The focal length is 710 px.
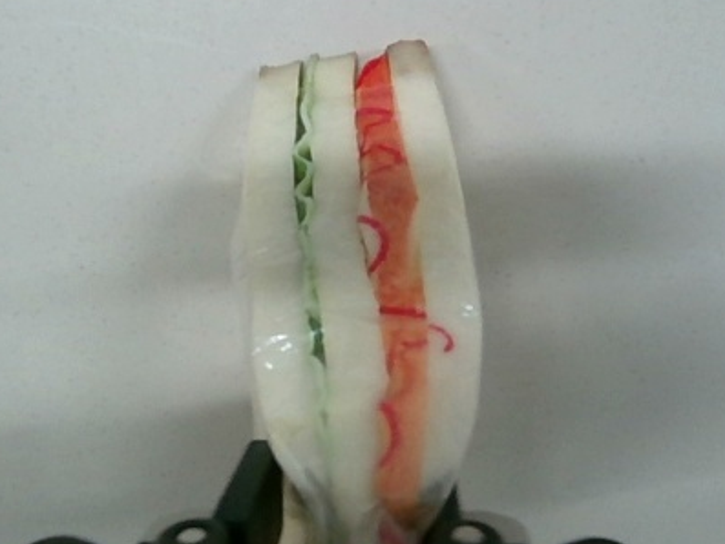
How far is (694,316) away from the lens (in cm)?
21.8

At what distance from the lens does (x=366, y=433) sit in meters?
0.131

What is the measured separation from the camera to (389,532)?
5.01 inches

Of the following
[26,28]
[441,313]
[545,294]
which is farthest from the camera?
[545,294]

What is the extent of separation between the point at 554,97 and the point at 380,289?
0.307 ft

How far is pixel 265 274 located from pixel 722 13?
150 mm

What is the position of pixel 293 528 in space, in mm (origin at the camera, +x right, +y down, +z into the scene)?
(-14, 51, 143)

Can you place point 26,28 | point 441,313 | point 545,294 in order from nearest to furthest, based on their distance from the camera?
point 441,313, point 26,28, point 545,294

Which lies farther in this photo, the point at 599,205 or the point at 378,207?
the point at 599,205

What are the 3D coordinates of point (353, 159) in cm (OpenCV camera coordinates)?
(-0.2, -2.5, 16.0)

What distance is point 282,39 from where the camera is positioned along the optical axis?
0.192 m

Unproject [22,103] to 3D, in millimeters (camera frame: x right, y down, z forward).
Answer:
(-91, -46, 194)

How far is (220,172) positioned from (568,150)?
100 millimetres

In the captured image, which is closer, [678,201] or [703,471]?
[678,201]

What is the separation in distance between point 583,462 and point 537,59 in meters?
0.129

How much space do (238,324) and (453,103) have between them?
0.294 ft

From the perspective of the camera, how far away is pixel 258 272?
0.481 feet

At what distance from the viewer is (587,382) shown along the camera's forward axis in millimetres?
222

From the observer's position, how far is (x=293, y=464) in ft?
0.435

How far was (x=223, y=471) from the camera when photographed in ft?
0.741

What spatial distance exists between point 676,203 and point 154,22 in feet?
0.518

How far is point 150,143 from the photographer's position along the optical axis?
198 millimetres

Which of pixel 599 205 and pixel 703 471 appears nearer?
pixel 599 205
